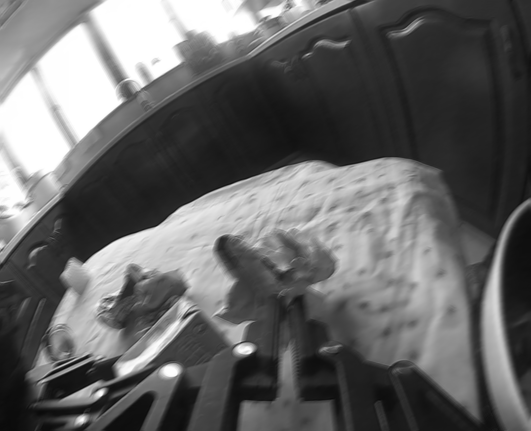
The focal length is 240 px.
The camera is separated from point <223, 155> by 1.4 m.
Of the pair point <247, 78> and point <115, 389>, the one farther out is point <247, 78>.
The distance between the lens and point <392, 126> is 0.7 m.
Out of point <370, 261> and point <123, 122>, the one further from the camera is point <123, 122>.
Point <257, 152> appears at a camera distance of 1.5 m.
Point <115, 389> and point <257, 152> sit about 1.5 m from each other.
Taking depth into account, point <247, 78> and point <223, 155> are 0.5 m apart.
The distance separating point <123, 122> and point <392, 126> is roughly 1.8 m.
